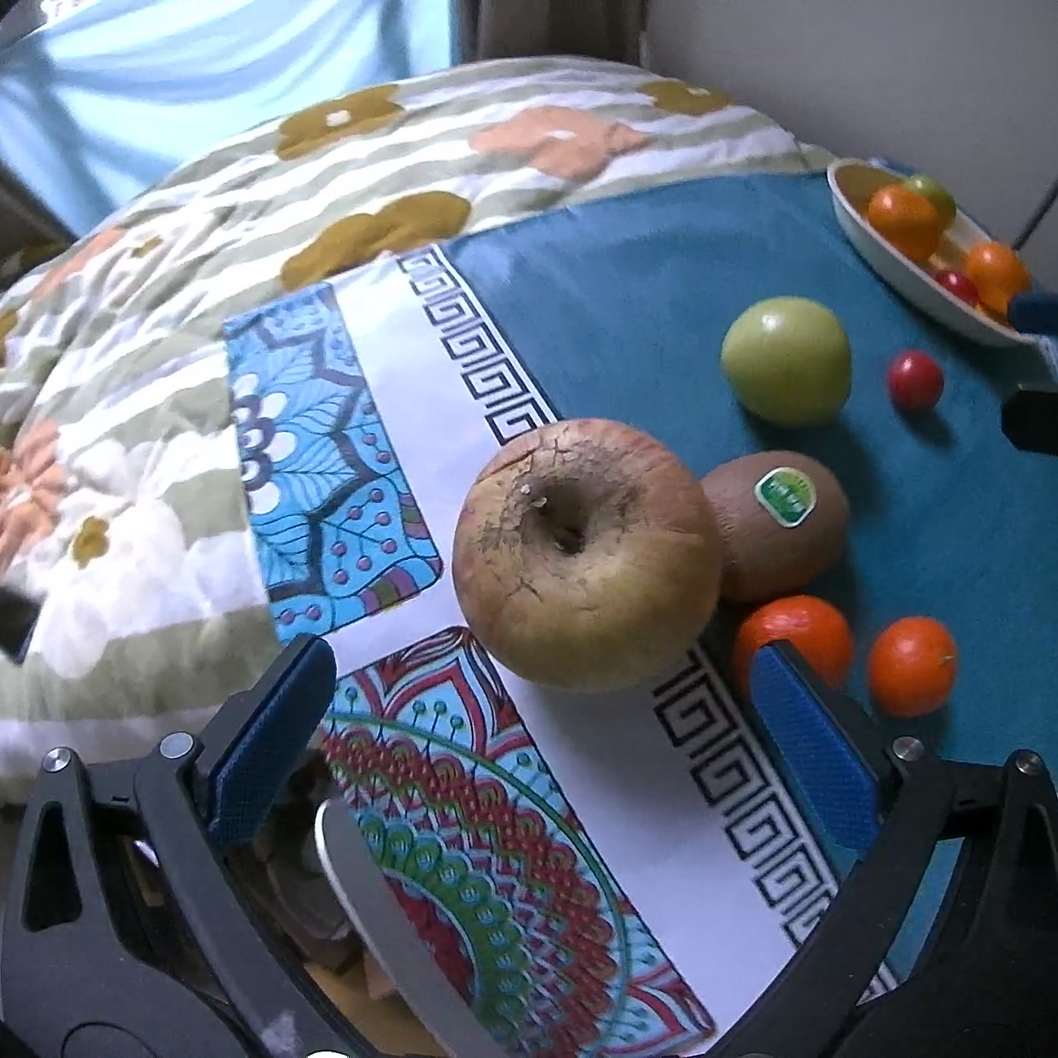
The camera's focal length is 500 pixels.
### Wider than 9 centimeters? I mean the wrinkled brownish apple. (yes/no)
No.

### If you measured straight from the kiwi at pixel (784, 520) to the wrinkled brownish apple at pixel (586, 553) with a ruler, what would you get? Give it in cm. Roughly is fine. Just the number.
7

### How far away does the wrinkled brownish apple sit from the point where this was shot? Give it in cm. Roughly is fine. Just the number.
11

